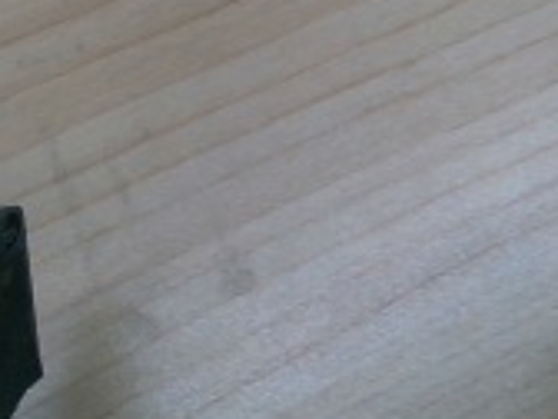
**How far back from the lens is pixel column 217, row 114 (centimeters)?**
12.8 cm.

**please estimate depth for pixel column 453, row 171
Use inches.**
4.8 in.

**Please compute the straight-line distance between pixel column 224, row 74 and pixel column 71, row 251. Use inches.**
1.6 in.

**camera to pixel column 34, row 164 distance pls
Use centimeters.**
12.5 cm.

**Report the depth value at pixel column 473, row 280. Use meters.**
0.115 m.

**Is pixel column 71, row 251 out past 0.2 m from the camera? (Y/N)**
N.

